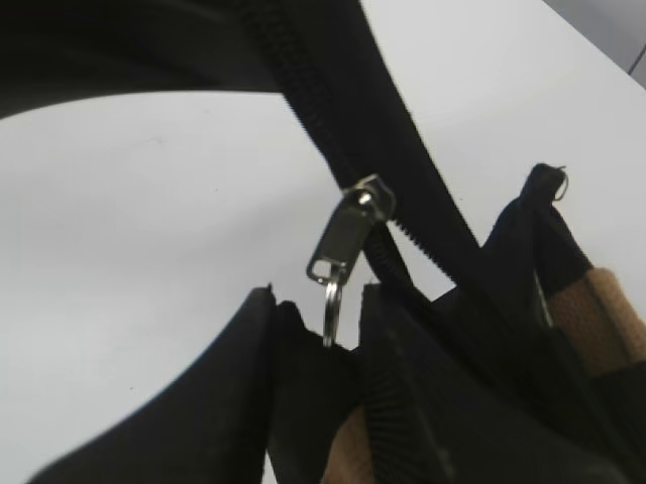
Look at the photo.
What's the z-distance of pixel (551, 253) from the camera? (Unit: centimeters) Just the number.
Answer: 15.4
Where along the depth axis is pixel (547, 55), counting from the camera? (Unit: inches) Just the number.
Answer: 16.4
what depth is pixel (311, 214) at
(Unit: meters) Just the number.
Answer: 0.360
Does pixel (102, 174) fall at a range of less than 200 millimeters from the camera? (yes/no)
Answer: No
